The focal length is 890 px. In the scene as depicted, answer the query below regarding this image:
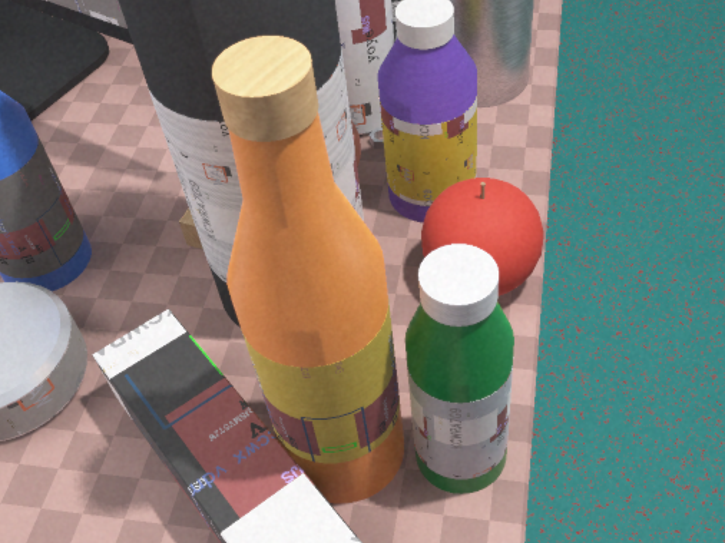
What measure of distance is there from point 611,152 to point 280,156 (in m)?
1.278

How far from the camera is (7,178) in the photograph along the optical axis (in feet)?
1.530

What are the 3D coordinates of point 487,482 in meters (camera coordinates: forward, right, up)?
(0.418, 0.060, -0.100)

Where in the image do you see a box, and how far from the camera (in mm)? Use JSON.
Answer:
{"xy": [264, 512], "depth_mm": 380}

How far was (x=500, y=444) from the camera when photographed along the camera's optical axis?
1.317ft

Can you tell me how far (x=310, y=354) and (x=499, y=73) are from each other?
320mm

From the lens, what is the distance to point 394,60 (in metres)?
0.472

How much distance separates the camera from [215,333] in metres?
0.498

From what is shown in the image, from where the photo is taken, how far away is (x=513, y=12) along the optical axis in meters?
0.553

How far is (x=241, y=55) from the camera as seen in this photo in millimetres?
273

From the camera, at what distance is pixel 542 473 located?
110.2 centimetres

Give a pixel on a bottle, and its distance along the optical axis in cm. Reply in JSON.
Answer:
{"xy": [460, 370], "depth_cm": 34.6}

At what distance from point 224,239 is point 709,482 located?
85.2 centimetres

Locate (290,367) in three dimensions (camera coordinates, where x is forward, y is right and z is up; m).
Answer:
(0.338, -0.027, -0.037)

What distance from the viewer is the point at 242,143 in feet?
0.908
